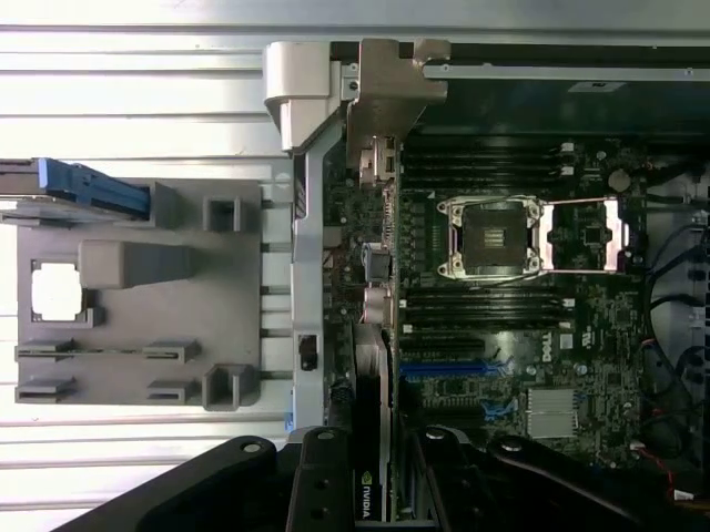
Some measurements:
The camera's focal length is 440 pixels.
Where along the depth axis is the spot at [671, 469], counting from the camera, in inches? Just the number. 15.5
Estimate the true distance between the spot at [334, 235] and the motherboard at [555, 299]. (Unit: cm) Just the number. 20.7
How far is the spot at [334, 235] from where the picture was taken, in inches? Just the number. 14.1
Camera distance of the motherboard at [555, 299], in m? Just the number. 0.392
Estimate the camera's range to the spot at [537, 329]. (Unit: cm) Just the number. 39.0
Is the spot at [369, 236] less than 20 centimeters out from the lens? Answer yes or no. no
